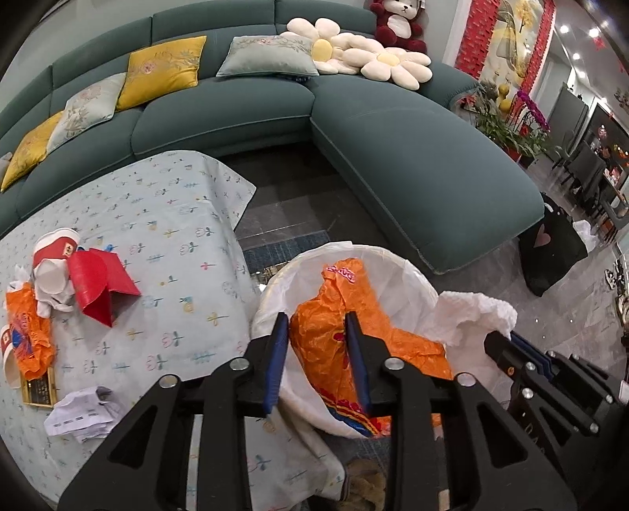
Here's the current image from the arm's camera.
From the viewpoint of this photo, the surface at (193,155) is 0.379m away.
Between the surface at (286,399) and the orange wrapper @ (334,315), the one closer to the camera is the orange wrapper @ (334,315).
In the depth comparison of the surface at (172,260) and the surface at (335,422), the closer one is the surface at (335,422).
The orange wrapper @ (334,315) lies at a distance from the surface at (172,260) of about 0.220m.
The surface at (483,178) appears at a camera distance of 0.538m.
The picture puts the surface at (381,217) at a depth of 0.589m.
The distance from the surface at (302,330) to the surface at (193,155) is 0.409m.
